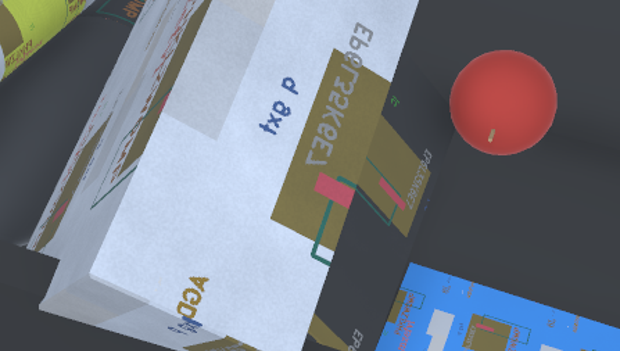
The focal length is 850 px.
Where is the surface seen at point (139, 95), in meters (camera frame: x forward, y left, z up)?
(0.274, 0.055, 0.026)

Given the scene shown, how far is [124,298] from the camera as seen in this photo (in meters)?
0.203

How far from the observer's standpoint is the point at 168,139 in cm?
21.2

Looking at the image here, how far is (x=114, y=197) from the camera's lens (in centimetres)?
21.5

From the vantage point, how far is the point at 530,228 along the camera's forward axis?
22.11 inches

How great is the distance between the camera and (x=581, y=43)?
0.571 meters

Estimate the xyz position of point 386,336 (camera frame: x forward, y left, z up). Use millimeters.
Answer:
(474, -43, -90)

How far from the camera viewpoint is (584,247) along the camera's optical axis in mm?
551

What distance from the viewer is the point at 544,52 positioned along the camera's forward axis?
1.919ft

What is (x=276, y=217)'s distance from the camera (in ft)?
0.723

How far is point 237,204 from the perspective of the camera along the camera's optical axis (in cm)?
21.6
